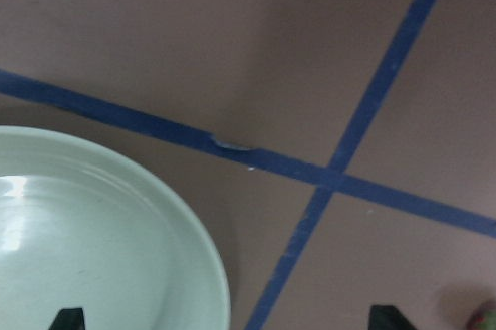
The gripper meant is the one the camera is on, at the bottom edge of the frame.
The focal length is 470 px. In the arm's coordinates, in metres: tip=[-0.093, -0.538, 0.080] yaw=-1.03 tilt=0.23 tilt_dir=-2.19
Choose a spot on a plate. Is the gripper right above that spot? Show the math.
Plate: at (59, 223)
Going straight down, the gripper lands at: (208, 241)
Offset right in the image ≈ -0.068 m
Offset up in the image ≈ 0.001 m
Image right, in the arm's axes = (cos(yaw), sin(yaw)) = (cos(-1.03), sin(-1.03)) = (0.515, -0.857)
Image up, in the arm's axes = (-sin(yaw), cos(yaw)) = (0.857, 0.515)
Move = offset right · image right + offset up · image up = -0.068 · (0.515, -0.857) + 0.001 · (0.857, 0.515) = (-0.034, 0.059) m
Target = tip + move = (-0.093, -0.538) + (-0.034, 0.059) = (-0.127, -0.479) m
Distance to move = √((-0.034)² + 0.059²) = 0.068 m
Lined up (within 0.02 m)? 0.068 ≥ 0.02, so no
